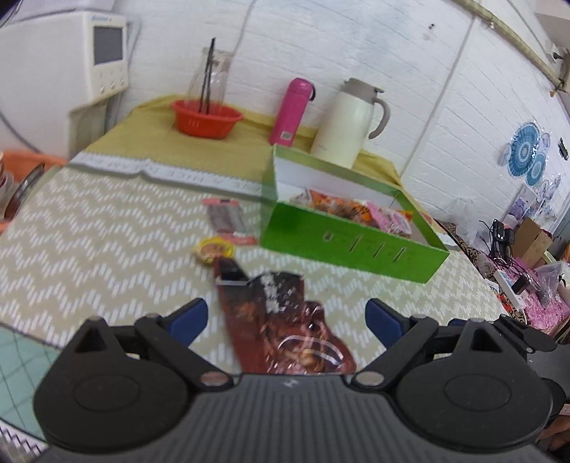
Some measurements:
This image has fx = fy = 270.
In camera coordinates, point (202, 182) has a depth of 39.9 cm.
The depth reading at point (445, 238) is 61.3 cm.
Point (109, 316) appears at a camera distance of 17.6 cm.
